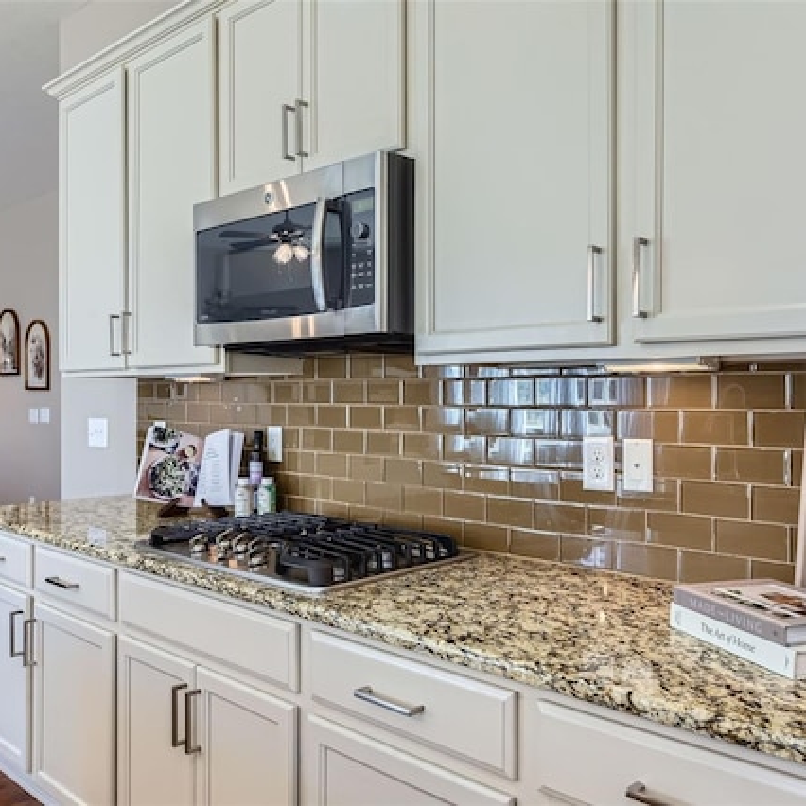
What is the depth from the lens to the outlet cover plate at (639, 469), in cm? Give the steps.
Edge pixels: (637, 438), (637, 492)
True size across the view ≈ 11.5 cm
Size in pixels = 492 - 438 = 54 px
Focal length ≈ 790 px
Distance = focal length * true size / size in pixels = 790 * 11.5 / 54 = 168.2 cm
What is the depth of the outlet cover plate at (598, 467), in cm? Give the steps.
Edge pixels: (597, 436), (599, 491)
True size across the view ≈ 12.1 cm
Size in pixels = sqrt((599 - 597)^2 + (491 - 436)^2) = 55 px
Distance = focal length * true size / size in pixels = 790 * 12.1 / 55 = 173.8 cm
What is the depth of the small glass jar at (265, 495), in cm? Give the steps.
Edge pixels: (265, 476), (265, 514)
True size across the view ≈ 11.5 cm
Size in pixels = 514 - 476 = 38 px
Distance = focal length * true size / size in pixels = 790 * 11.5 / 38 = 239.1 cm
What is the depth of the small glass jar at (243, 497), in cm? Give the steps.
Edge pixels: (244, 476), (243, 517)
True size across the view ≈ 12.5 cm
Size in pixels = sqrt((244 - 243)^2 + (517 - 476)^2) = 41 px
Distance = focal length * true size / size in pixels = 790 * 12.5 / 41 = 240.9 cm
